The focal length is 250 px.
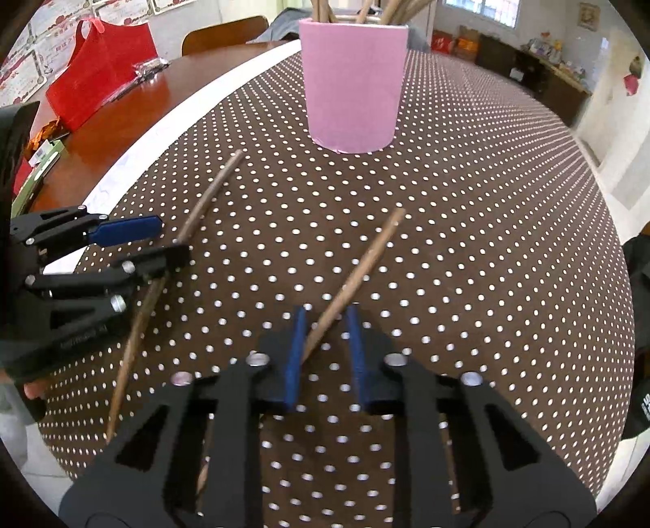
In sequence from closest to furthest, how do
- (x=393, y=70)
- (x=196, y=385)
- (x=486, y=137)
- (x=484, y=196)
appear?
(x=196, y=385), (x=393, y=70), (x=484, y=196), (x=486, y=137)

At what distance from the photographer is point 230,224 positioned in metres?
0.171

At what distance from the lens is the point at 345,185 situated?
186 millimetres

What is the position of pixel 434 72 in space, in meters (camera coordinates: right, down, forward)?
(0.197, -0.321, 0.332)

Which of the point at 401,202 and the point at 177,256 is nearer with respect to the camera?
the point at 177,256

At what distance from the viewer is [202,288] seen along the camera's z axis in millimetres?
146

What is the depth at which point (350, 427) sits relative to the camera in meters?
0.106

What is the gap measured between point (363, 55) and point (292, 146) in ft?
0.366

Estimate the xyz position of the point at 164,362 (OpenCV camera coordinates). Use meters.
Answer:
(-0.100, 0.069, 0.122)

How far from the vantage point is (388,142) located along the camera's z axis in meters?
0.205

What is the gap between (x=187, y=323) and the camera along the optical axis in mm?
135

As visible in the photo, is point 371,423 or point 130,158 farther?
point 130,158

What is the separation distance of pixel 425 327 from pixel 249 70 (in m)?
0.452

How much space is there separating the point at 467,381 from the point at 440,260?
10.2 cm

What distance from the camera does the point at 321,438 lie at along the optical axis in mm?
103

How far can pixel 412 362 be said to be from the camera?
7.6 cm

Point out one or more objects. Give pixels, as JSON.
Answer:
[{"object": "red bag", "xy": [102, 69]}]

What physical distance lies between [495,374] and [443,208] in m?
0.125
